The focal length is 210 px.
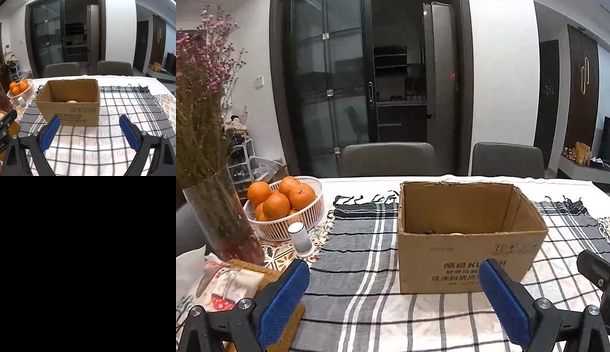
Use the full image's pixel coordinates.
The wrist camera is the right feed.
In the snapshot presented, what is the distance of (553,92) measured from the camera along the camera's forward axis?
220.9 cm

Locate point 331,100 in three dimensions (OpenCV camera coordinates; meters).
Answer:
(-0.487, -0.621, 1.538)

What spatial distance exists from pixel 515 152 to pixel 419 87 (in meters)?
2.871

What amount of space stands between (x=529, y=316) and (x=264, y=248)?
0.557 meters

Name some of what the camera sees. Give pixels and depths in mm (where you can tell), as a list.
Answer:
- small white cylinder (300, 239): 394 mm
- open cardboard box (466, 259): 264 mm
- tissue pack (212, 286)

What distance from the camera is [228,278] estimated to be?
0.180 meters

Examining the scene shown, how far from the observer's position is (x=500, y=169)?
77.1 centimetres

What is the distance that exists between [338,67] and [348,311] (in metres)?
1.608

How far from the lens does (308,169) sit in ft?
6.008

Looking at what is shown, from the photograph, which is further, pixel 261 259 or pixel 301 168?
pixel 301 168

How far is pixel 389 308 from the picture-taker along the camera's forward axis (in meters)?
0.294

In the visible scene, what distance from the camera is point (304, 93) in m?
1.519

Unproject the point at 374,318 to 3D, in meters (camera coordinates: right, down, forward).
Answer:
(-0.031, 0.230, 0.275)

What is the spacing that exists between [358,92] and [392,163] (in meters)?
0.984

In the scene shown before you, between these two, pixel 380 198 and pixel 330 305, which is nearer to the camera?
pixel 330 305

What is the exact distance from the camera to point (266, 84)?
136.7 cm

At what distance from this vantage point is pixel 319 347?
0.219 m
